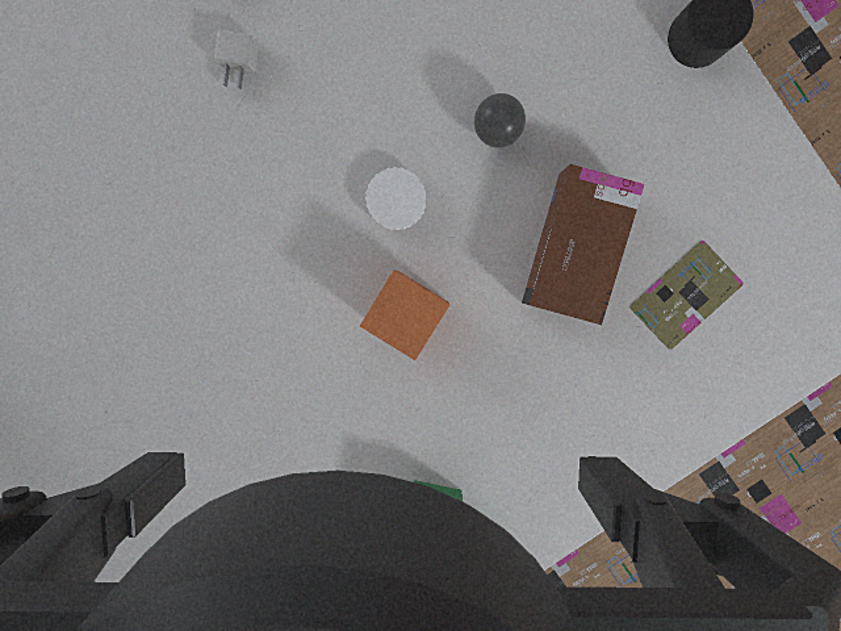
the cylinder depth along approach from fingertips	301 mm
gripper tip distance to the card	404 mm
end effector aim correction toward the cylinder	right 236 mm and up 223 mm
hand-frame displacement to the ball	right 72 mm, up 155 mm and forward 296 mm
